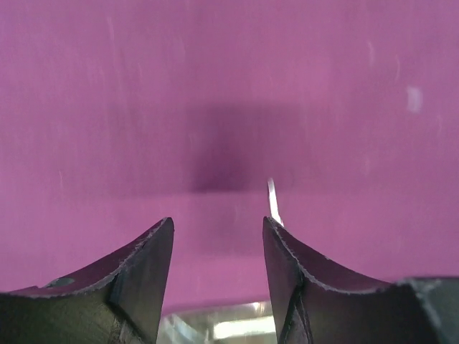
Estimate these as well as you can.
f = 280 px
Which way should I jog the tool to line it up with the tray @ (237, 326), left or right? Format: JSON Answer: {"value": "right"}
